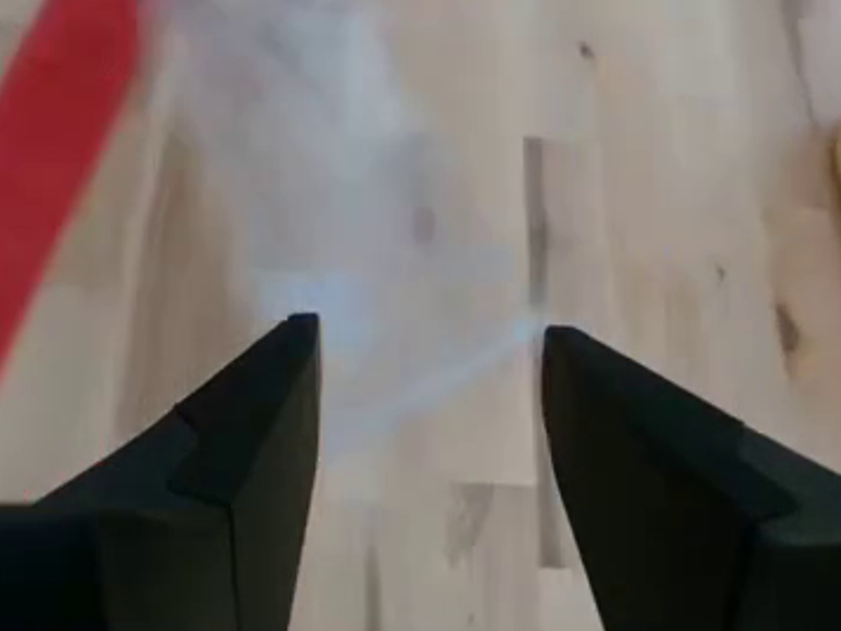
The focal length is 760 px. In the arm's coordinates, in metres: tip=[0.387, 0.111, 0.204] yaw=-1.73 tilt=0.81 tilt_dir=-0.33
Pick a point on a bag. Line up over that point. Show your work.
Bag: pixel (314, 100)
Going straight down, the gripper lands at: (301, 491)
Error right in the picture ≈ -0.002 m
Error up in the picture ≈ 0.174 m
Picture right, in the arm's axes = (cos(yaw), sin(yaw)) = (cos(-1.73), sin(-1.73)) = (-0.159, -0.987)
Picture up, in the arm's axes = (-sin(yaw), cos(yaw)) = (0.987, -0.159)
Move = error right * picture right + error up * picture up = -0.002 * (-0.159, -0.987) + 0.174 * (0.987, -0.159) = (0.172, -0.026) m
Goal = tip + move = (0.387, 0.111) + (0.172, -0.026) = (0.559, 0.085) m
Length of the move = sqrt(0.172^2 + (-0.026)^2) = 0.174 m
Already lined up (within 0.02 m)? 0.174 >= 0.02, so no
